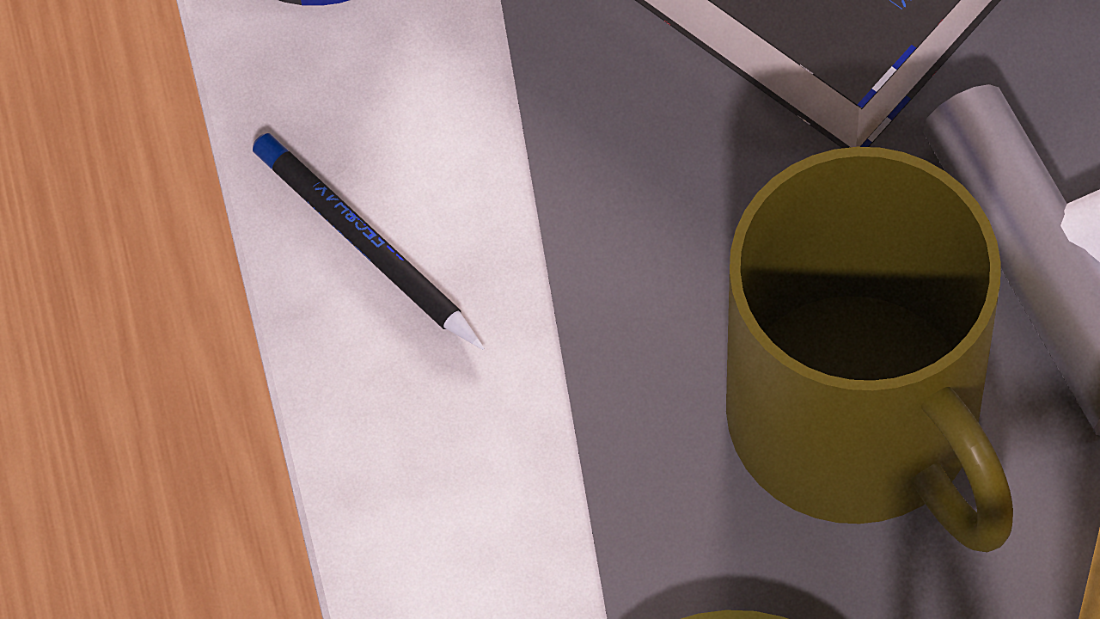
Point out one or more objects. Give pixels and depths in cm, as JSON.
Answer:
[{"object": "pen", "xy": [363, 237], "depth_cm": 129.6}]

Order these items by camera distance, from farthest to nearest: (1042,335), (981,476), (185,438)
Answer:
(185,438), (1042,335), (981,476)

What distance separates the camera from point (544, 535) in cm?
126.1

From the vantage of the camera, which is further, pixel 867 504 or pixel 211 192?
pixel 211 192

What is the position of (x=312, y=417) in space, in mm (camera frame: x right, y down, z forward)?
(-71, 32, 1280)

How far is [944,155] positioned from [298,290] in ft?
0.653

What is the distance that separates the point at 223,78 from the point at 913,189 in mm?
237

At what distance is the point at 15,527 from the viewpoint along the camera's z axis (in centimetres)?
221.2

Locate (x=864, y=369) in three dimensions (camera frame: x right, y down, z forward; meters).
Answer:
(0.094, 0.018, 1.275)

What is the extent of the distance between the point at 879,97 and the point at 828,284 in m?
0.062

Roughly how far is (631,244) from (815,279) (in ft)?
0.203

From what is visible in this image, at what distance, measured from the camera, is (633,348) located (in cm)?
128.5

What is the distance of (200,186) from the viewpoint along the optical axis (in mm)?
2294

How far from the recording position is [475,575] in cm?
125.6

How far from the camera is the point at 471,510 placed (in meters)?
1.265

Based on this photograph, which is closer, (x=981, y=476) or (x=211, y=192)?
(x=981, y=476)

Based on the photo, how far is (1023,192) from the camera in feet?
4.180

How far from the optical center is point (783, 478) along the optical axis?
1.245 meters
